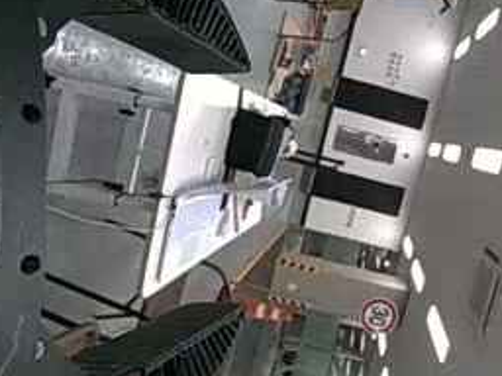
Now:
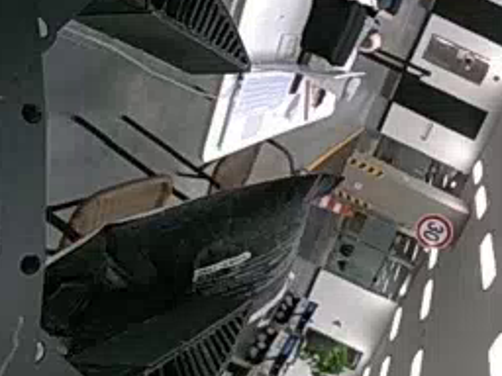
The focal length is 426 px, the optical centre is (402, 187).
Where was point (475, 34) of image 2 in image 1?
[378, 119]
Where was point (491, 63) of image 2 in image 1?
[398, 143]
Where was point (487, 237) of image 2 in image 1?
[432, 309]
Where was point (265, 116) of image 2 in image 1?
[200, 238]
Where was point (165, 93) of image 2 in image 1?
[76, 233]
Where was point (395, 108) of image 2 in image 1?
[314, 201]
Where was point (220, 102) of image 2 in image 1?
[156, 235]
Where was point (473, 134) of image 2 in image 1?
[395, 211]
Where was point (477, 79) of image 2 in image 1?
[388, 159]
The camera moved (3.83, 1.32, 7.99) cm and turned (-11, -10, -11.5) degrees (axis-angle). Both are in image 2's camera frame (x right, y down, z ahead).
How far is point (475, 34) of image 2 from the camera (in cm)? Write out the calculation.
In image 1: (378, 119)
Lens distortion: small
Without the rotation = (378, 119) rotated by (11, 10, 11.5) degrees = (477, 35)
Parallax in x = 477 - 475 = 2 px, too small to triangulate
Depth ≈ 889.6 cm
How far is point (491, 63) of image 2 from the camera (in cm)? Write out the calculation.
In image 1: (398, 143)
Lens distortion: small
Without the rotation = (398, 143) rotated by (11, 10, 11.5) degrees = (492, 64)
Parallax in x = 492 - 491 = 1 px, too small to triangulate
Depth ≈ 900.9 cm
